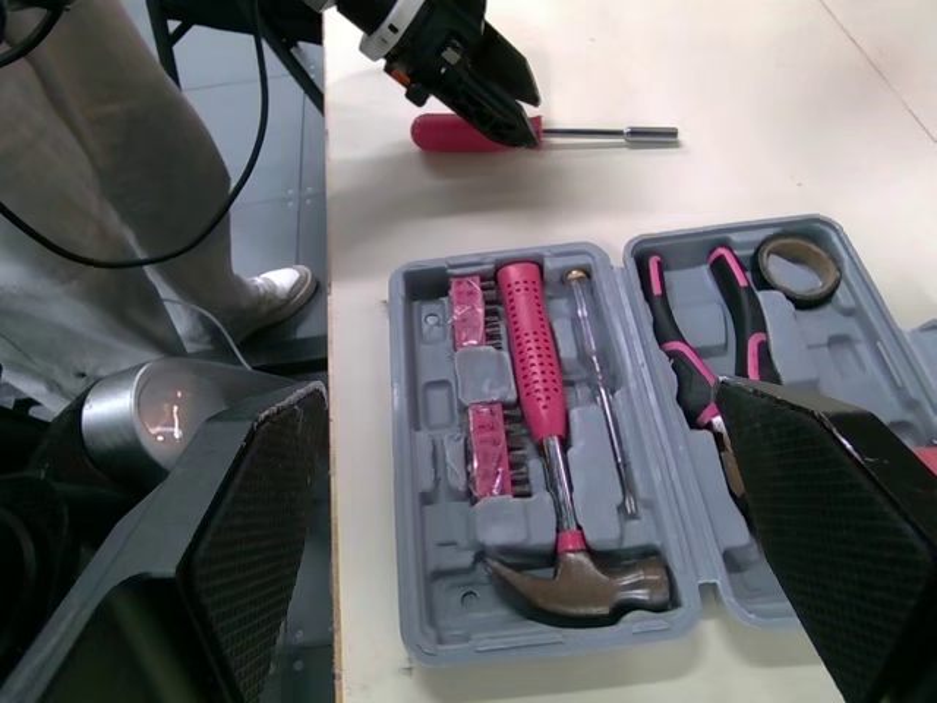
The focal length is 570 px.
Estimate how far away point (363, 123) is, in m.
0.411
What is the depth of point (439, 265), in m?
0.316
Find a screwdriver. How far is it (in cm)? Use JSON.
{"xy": [437, 132], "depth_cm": 37.5}
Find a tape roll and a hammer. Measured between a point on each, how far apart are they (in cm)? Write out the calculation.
Tape roll: pixel (792, 248), depth ≈ 30.9 cm
Hammer: pixel (580, 589), depth ≈ 23.1 cm
Difference in the image plane ≈ 20.2 cm
Depth difference = 30.9 - 23.1 = 7.8 cm
Straight-line distance = sqrt(difference in the image plane^2 + depth difference^2) = sqrt(20.2^2 + 7.8^2) = 21.7 cm
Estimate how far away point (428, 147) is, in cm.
38.4
